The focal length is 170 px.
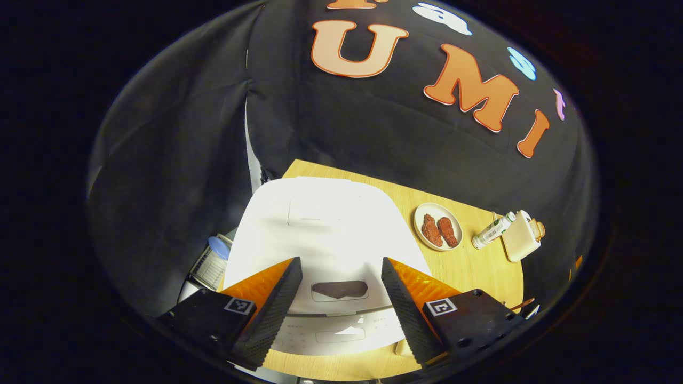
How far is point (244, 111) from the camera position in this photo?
590 mm

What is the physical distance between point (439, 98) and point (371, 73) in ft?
0.79

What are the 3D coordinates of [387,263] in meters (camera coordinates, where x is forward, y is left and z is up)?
(0.138, -0.041, -0.072)

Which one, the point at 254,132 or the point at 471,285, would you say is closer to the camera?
the point at 471,285

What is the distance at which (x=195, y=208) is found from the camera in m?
0.52

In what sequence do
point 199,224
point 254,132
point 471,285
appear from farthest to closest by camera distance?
1. point 254,132
2. point 199,224
3. point 471,285

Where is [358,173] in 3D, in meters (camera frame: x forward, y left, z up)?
(0.718, -0.071, 0.099)

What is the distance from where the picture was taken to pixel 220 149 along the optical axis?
56.2cm

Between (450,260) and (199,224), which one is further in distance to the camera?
(199,224)

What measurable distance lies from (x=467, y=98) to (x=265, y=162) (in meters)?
0.98

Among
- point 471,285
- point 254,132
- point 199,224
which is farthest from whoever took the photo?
point 254,132

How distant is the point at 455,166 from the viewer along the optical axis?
0.58 m

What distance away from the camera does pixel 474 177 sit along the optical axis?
0.58 metres

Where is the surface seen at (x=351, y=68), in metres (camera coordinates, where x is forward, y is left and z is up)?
(0.412, -0.032, 0.461)

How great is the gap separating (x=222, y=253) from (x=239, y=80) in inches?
36.03

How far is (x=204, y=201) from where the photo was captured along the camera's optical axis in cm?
56.8

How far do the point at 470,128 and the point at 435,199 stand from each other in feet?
1.17

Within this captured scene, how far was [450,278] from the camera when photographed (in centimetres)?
38.0

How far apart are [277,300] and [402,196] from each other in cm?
58.3

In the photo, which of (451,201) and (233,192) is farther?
(233,192)

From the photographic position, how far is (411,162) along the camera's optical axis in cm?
61.5

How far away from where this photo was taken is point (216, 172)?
0.59 meters

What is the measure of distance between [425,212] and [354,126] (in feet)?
1.41
